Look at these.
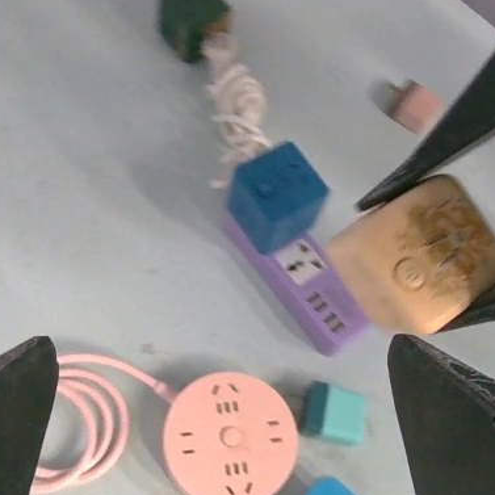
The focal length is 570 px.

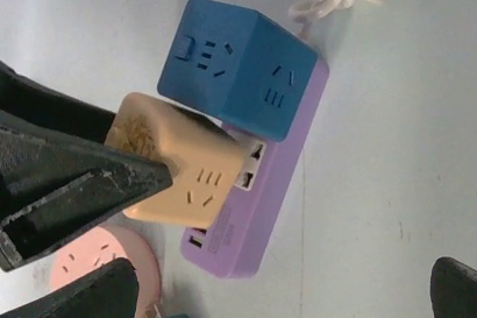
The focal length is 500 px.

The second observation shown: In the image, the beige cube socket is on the left.
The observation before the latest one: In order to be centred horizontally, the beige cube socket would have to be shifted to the left.
